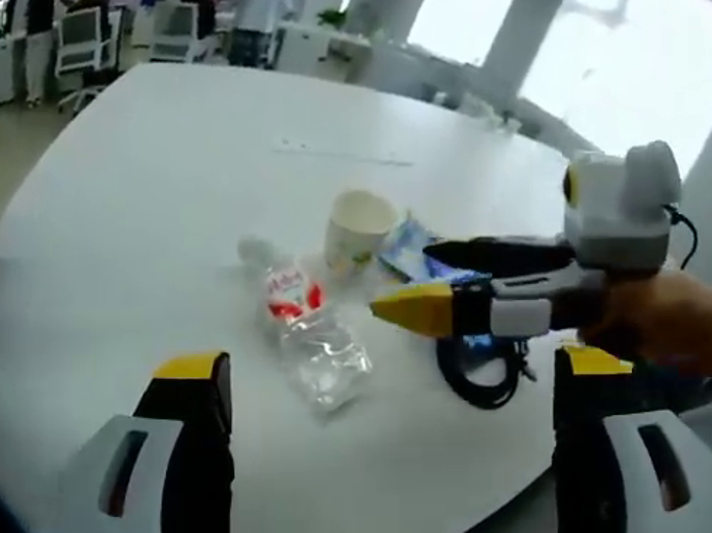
For my lab report, what is the width of the cup at [363, 217]? Measure in mm.
53 millimetres
how long the cup at [363, 217] in real life
Measure in mm.
90 millimetres
The cup at [363, 217] or the plastic bottle at [328, 366]: which one is nearer the camera?
the plastic bottle
